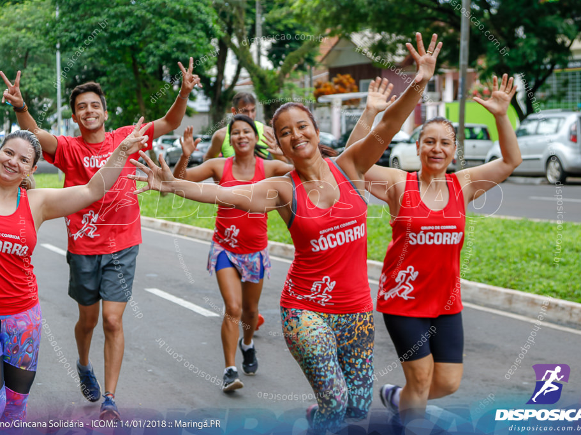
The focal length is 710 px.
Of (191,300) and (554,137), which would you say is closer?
(191,300)

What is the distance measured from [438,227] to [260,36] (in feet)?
56.1

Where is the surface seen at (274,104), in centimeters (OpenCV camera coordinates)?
(-27, -195, 1214)

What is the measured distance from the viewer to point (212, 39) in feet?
47.1

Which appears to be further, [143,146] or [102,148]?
[102,148]

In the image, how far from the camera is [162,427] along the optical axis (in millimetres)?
4032

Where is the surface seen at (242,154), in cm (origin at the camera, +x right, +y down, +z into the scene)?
(-34, -45, 502)

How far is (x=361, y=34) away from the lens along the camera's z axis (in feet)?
82.8

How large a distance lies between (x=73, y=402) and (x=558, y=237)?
6223 mm

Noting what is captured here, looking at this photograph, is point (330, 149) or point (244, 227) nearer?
point (330, 149)

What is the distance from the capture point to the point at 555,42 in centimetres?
2035

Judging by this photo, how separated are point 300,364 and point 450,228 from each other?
1014 mm

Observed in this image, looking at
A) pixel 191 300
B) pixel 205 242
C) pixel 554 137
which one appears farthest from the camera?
pixel 554 137

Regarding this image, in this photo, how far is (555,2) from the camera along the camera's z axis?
20.3 meters

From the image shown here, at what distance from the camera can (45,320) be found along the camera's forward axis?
6437 mm

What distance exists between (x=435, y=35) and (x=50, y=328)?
4.40m

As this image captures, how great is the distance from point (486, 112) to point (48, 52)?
25.0 m

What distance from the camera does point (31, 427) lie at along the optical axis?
3941 mm

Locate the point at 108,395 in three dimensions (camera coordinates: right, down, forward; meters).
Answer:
(-1.06, 1.04, 4.12)

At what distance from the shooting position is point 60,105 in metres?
8.21

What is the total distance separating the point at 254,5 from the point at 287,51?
2.02m

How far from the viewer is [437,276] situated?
351 centimetres

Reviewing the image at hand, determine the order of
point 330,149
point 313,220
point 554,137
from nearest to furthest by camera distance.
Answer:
point 313,220
point 330,149
point 554,137
